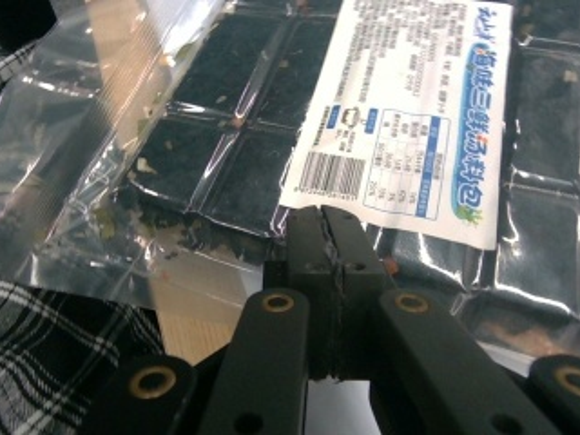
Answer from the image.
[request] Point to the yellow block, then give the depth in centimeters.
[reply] I can't find the yellow block in this picture.
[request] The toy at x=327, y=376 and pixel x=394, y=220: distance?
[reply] I don't see any toy in this image.
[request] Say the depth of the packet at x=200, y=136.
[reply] approximately 14.1 cm
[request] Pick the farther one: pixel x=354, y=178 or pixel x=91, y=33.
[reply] pixel x=91, y=33
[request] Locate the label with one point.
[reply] x=403, y=116
